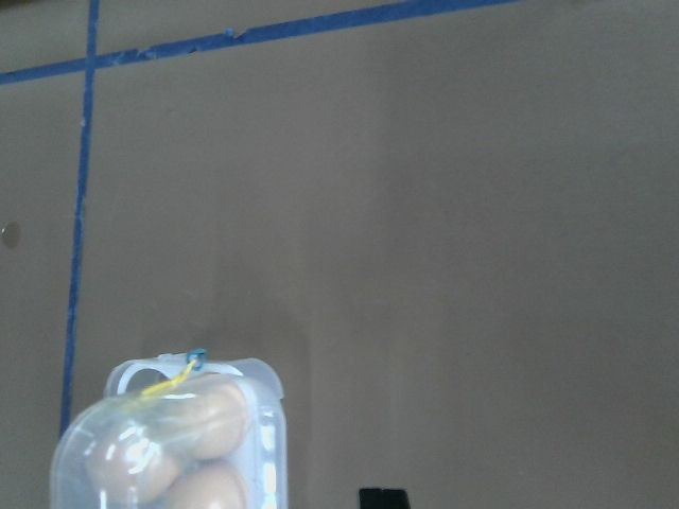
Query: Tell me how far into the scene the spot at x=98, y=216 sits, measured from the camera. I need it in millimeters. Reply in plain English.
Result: In this image, the depth of the spot at x=98, y=216 is roughly 358 mm.
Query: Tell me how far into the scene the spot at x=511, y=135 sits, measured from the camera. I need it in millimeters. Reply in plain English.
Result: In this image, the depth of the spot at x=511, y=135 is roughly 245 mm.
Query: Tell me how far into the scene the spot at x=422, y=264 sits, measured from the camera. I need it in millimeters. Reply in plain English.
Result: In this image, the depth of the spot at x=422, y=264 is roughly 260 mm.
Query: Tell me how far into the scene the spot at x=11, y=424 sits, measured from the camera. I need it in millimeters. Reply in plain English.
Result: In this image, the depth of the spot at x=11, y=424 is roughly 385 mm.
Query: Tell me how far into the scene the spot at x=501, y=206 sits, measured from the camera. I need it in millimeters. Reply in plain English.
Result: In this image, the depth of the spot at x=501, y=206 is roughly 246 mm.
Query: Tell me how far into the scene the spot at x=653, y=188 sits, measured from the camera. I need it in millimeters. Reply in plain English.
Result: In this image, the depth of the spot at x=653, y=188 is roughly 220 mm.
